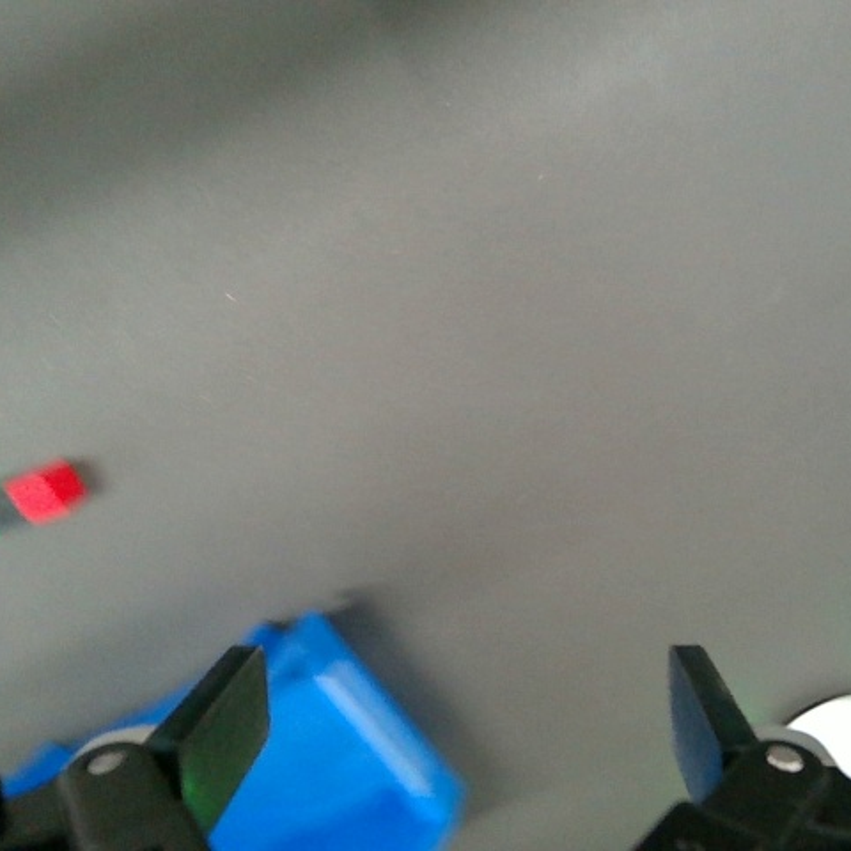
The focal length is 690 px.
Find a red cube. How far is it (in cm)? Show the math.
Pixel: (43, 495)
Opposite edges: (37, 470), (56, 518)
Size in the image = sqrt((56 - 37)^2 + (518 - 470)^2) = 52 px
Physical size: about 4.4 cm
Depth = focal length * physical size / size in the image = 690 * 4.4 / 52 = 58.4 cm
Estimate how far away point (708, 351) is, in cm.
58.7
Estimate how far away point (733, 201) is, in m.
0.549
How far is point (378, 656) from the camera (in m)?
0.675
